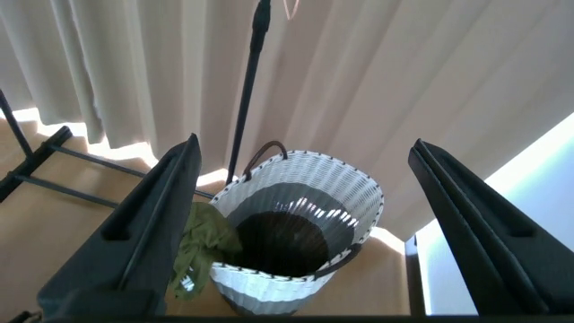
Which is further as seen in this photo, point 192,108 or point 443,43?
point 192,108

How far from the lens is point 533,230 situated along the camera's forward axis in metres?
0.12

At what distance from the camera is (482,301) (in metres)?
0.12

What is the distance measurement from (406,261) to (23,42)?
1.55 metres

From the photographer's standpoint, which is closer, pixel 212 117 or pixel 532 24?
pixel 532 24

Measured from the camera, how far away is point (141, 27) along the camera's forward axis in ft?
2.61

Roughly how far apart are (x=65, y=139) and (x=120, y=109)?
33.4cm

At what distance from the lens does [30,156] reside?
3.515ft

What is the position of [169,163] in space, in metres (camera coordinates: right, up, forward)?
(-0.066, 0.000, 0.166)

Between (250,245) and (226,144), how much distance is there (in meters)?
0.39

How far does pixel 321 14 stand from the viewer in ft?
2.32

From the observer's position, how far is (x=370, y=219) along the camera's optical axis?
81.6 cm

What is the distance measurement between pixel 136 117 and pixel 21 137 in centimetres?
40.0

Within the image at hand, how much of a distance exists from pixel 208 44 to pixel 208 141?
40.3 cm

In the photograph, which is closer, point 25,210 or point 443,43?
point 443,43

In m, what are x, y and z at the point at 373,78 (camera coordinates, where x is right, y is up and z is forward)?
(0.245, 0.237, 0.817)

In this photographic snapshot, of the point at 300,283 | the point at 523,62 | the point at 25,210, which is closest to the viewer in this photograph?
the point at 300,283

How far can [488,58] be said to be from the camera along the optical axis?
0.75m

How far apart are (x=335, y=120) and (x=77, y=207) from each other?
93.5 centimetres

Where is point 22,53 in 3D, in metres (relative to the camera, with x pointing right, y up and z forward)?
(-0.818, 0.343, 0.901)

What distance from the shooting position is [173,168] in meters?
0.16

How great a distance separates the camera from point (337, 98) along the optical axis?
34.43 inches

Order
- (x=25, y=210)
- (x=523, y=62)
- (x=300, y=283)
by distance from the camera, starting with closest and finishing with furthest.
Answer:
(x=300, y=283), (x=523, y=62), (x=25, y=210)
